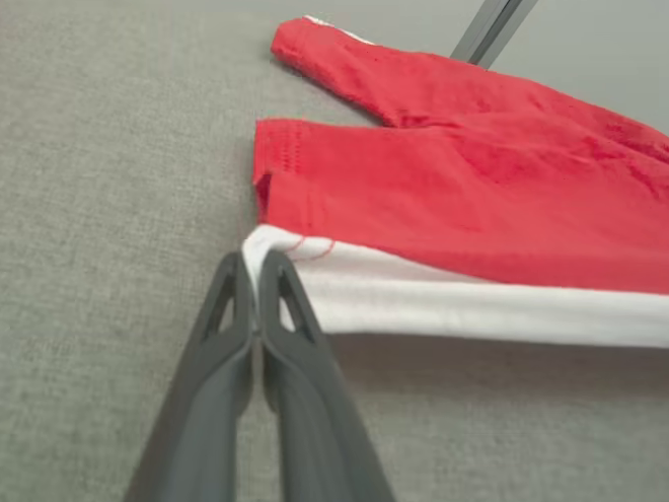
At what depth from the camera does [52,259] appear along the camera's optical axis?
5.64 inches

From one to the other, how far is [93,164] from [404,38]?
589mm

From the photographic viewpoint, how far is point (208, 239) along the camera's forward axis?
172mm

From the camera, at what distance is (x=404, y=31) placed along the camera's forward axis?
0.671m

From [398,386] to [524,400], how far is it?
50mm

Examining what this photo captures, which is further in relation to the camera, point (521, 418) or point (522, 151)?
point (522, 151)

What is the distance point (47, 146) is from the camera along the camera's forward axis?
6.73 inches

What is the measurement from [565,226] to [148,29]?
232 millimetres

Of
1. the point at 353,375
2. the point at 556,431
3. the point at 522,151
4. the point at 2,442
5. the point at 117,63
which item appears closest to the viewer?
the point at 2,442

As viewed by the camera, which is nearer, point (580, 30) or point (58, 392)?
point (58, 392)

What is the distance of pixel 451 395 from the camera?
17.4 cm

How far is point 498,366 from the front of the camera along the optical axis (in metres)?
0.191

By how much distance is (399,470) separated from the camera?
15.0 cm

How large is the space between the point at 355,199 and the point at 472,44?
0.579 metres

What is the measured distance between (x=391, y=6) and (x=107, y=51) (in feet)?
1.664

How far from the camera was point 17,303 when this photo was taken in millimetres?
131

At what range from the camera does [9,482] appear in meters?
0.107

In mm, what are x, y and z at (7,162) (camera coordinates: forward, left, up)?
(159, 114, 31)

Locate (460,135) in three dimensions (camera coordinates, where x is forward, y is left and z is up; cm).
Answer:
(25.5, -6.2, 5.7)

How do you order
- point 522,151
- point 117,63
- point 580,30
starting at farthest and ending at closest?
1. point 580,30
2. point 522,151
3. point 117,63

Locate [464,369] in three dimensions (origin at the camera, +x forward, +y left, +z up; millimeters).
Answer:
(183, -45, -42)

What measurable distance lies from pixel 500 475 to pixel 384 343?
5.3 cm

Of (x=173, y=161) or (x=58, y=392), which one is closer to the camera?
(x=58, y=392)
